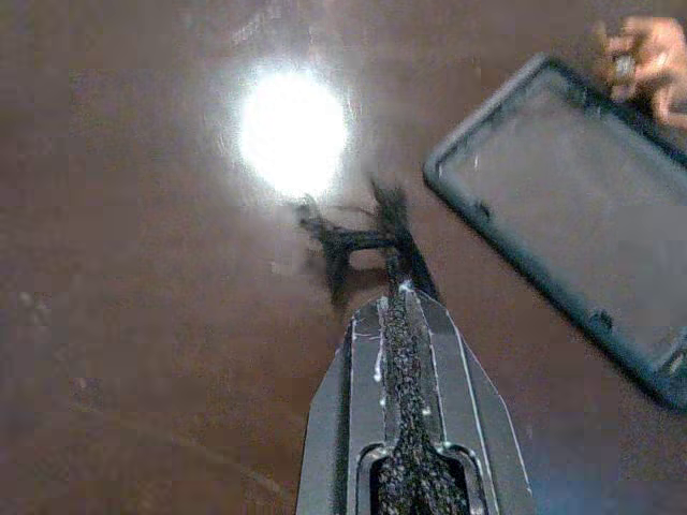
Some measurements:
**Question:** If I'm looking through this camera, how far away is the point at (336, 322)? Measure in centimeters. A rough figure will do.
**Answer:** 12 centimeters

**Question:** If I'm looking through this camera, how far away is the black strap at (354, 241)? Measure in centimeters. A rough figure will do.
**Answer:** 12 centimeters

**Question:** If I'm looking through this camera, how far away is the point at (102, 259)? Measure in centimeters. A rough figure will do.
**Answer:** 13 centimeters

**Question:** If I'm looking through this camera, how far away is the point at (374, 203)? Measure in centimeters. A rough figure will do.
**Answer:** 13 centimeters

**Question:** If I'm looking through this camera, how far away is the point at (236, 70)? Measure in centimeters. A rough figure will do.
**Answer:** 15 centimeters

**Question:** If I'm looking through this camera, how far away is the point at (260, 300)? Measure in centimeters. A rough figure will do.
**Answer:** 12 centimeters

